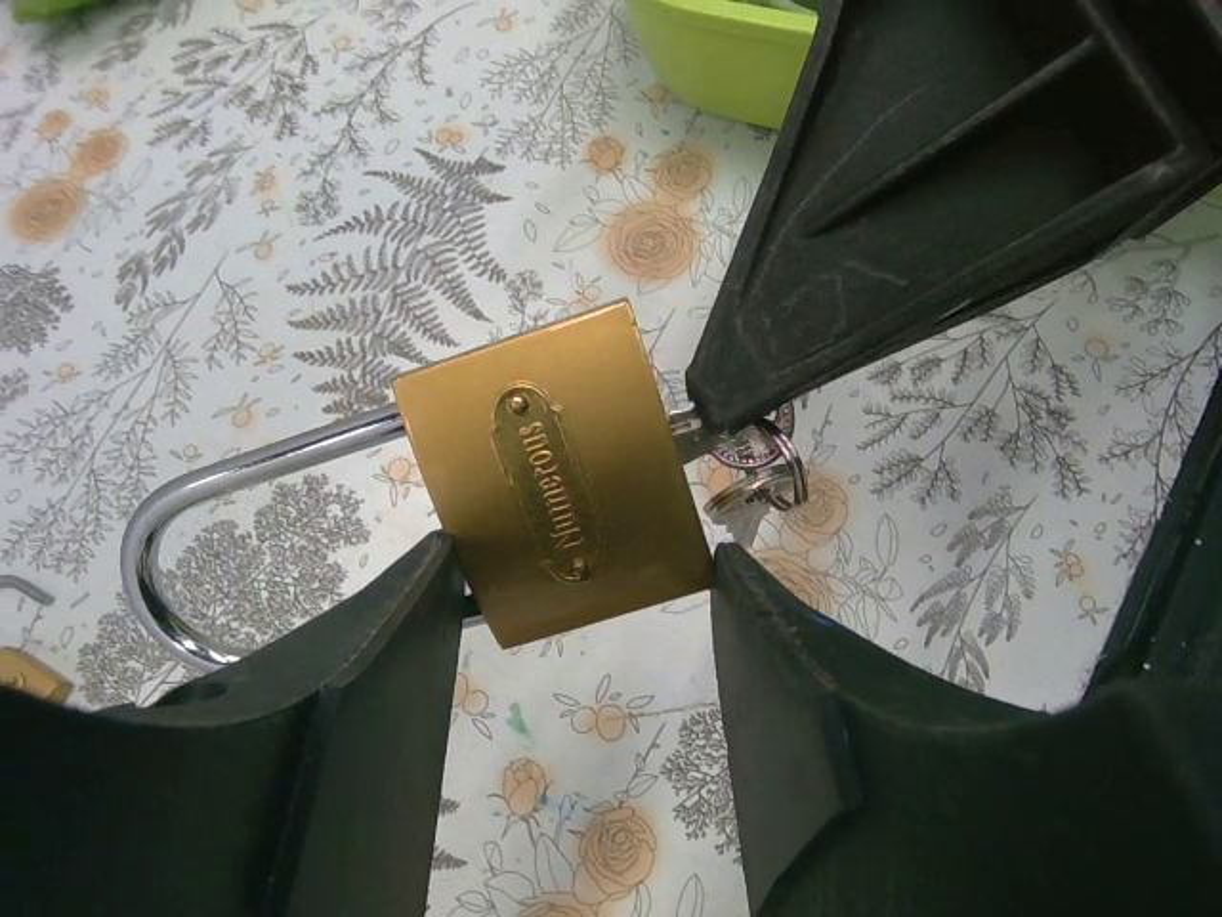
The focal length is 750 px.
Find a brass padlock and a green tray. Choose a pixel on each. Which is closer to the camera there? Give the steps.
Brass padlock: at (541, 438), depth ≈ 13.2 cm
Green tray: at (728, 56), depth ≈ 30.6 cm
Compare the depths: 13.2 < 30.6
Answer: brass padlock
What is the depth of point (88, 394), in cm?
34.4
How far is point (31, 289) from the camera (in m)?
0.368
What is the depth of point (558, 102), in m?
0.378
